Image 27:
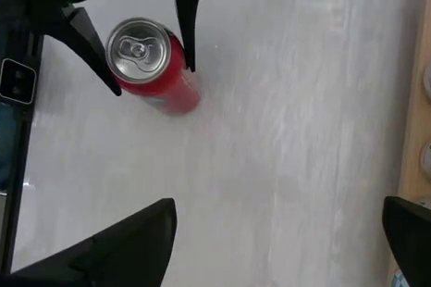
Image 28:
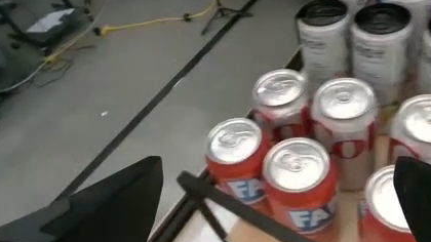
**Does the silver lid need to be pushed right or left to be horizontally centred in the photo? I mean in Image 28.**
left

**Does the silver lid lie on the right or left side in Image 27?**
left

